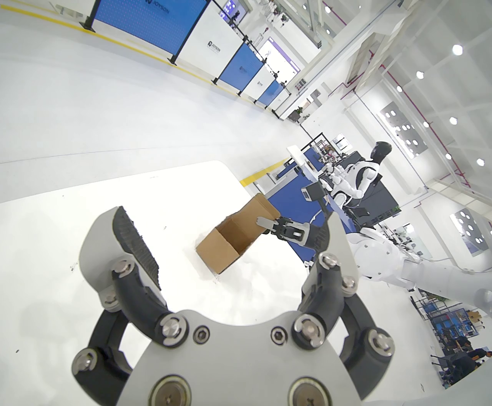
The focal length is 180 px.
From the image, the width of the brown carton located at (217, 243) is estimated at 3.5 in.
